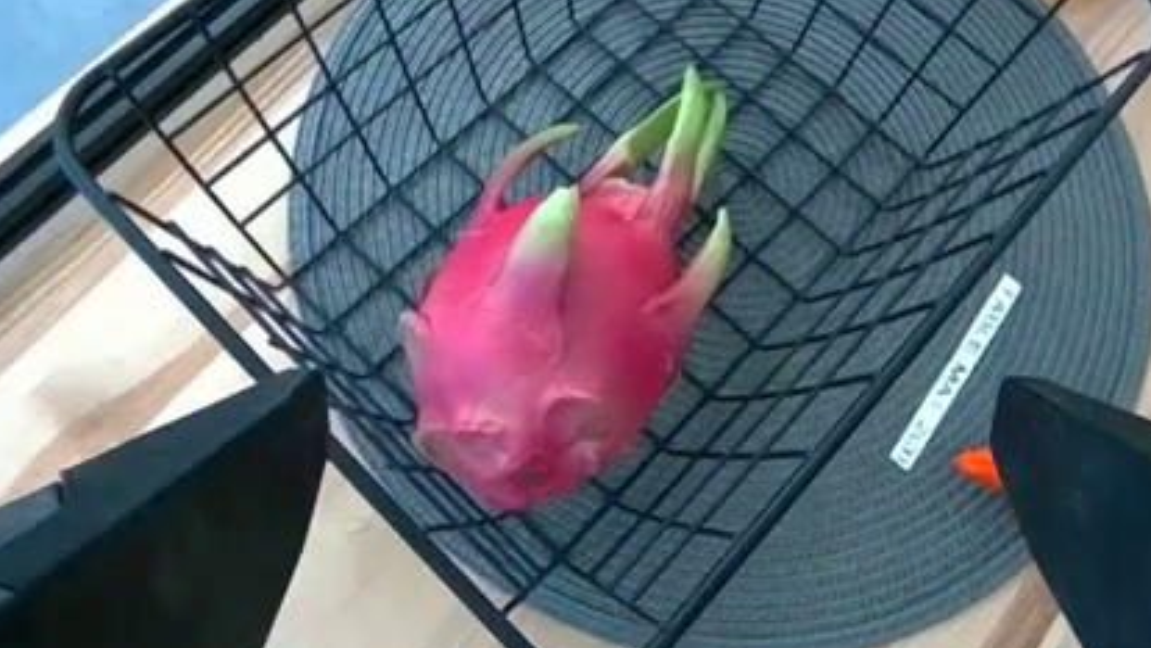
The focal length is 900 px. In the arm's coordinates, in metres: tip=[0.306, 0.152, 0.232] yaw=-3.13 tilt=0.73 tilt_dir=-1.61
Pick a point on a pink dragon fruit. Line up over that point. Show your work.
Pink dragon fruit: at (546, 335)
Where the gripper would land: (595, 557)
Offset right in the image ~ -0.019 m
Offset up in the image ~ 0.058 m
Image right, in the arm's axes = (cos(yaw), sin(yaw)) = (cos(-3.13), sin(-3.13)) = (-1.000, -0.012)
Image up, in the arm's axes = (-sin(yaw), cos(yaw)) = (0.012, -1.000)
Move = offset right * image right + offset up * image up = -0.019 * (-1.000, -0.012) + 0.058 * (0.012, -1.000) = (0.020, -0.058) m
Goal = tip + move = (0.306, 0.152) + (0.020, -0.058) = (0.326, 0.094) m
Length of the move = sqrt(0.020**2 + (-0.058)**2) = 0.061 m
Lined up before the move (within 0.02 m)? 0.061 >= 0.02, so no
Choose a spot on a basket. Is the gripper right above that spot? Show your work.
Basket: at (323, 201)
Where the gripper would land: (595, 557)
Offset right in the image ~ -0.116 m
Offset up in the image ~ 0.142 m
Image right, in the arm's axes = (cos(yaw), sin(yaw)) = (cos(-3.13), sin(-3.13)) = (-1.000, -0.012)
Image up, in the arm's axes = (-sin(yaw), cos(yaw)) = (0.012, -1.000)
Move = offset right * image right + offset up * image up = -0.116 * (-1.000, -0.012) + 0.142 * (0.012, -1.000) = (0.118, -0.141) m
Goal = tip + move = (0.306, 0.152) + (0.118, -0.141) = (0.424, 0.011) m
Length of the move = sqrt(0.118**2 + (-0.141)**2) = 0.184 m
Lined up (within 0.02 m)? 0.184 >= 0.02, so no
